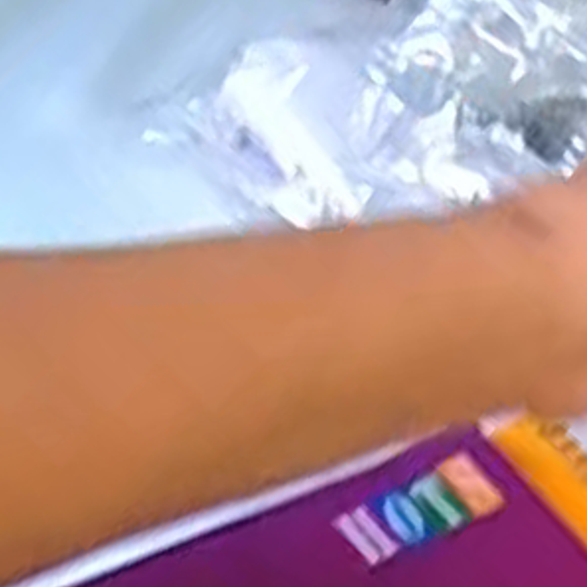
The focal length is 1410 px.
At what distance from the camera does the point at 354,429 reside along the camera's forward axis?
11.82 inches

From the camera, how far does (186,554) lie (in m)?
0.36

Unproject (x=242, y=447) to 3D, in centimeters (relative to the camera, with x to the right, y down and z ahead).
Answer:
(-1.0, 3.0, 28.4)

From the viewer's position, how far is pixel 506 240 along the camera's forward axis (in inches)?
11.44

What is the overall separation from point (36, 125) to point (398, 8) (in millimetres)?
238

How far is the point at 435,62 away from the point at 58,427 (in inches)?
19.19

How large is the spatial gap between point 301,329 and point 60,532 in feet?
0.20

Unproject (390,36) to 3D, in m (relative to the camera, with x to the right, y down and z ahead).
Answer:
(0.051, -0.135, 0.734)

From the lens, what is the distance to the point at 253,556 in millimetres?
362

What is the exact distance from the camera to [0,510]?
0.26 meters

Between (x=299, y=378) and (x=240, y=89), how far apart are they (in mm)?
501

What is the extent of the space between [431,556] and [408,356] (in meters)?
0.10

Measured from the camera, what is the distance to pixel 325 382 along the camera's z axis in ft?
0.92

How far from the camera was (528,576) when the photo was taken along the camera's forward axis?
1.216 feet

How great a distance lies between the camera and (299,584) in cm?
36.2

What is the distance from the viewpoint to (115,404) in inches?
10.15

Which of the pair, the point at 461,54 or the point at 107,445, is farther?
the point at 461,54

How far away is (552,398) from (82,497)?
0.11 m

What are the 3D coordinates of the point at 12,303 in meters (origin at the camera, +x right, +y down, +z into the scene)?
(-0.052, 0.002, 0.259)
